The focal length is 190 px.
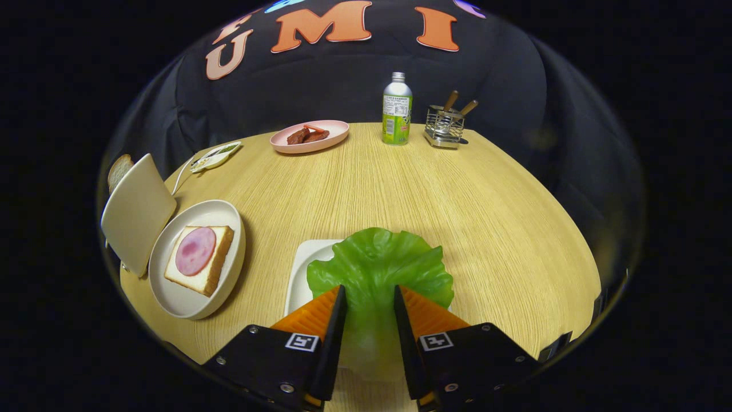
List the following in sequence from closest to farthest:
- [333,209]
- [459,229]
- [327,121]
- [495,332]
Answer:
1. [495,332]
2. [459,229]
3. [333,209]
4. [327,121]

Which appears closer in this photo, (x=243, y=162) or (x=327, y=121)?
(x=243, y=162)

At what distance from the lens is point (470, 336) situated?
0.058 m

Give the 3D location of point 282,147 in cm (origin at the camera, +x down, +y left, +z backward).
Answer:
(-16.1, 18.8, -34.6)

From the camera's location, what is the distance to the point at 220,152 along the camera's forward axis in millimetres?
400

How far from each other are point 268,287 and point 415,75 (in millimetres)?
732

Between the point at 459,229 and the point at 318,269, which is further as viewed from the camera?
the point at 459,229

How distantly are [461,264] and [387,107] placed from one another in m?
0.357

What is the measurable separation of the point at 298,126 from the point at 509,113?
29.98 inches

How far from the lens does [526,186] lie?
294mm

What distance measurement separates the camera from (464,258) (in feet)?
0.578

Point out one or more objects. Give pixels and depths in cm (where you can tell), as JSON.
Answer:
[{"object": "pink plate", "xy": [337, 135]}, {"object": "white square tray", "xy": [303, 268], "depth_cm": 16.0}, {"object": "pink ham round", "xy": [195, 250]}, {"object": "bread slice", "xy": [119, 170]}, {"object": "wire utensil rack", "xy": [444, 127]}, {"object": "wooden table", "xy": [457, 206], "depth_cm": 24.5}]

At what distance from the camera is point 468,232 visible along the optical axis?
0.678ft

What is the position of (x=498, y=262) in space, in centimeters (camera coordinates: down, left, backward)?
(6.3, -14.3, -16.7)

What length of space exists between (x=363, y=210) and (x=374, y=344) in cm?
17.6

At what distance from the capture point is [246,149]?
1.437 feet

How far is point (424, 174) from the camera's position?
30.8cm

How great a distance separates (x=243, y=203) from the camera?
0.815ft
